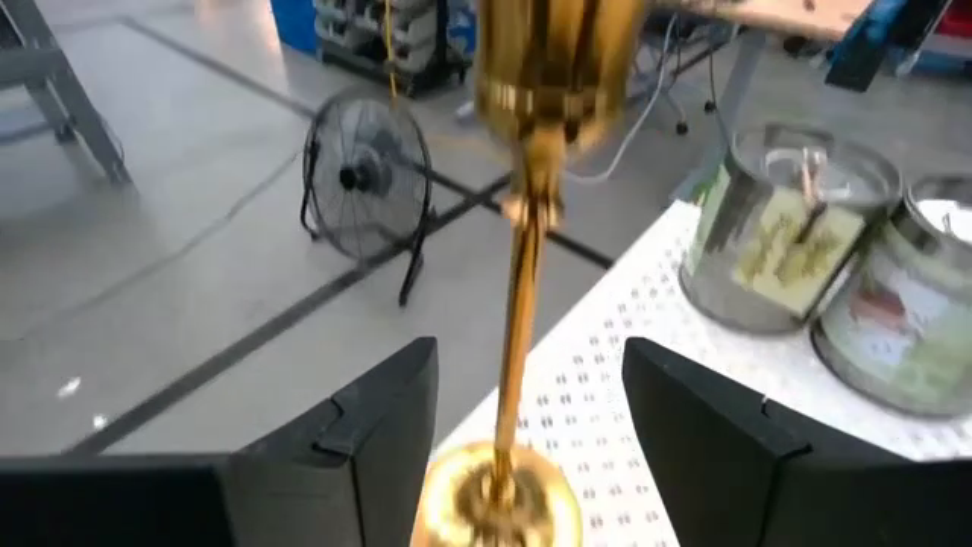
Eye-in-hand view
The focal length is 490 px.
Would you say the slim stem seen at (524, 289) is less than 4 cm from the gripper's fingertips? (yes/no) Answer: yes
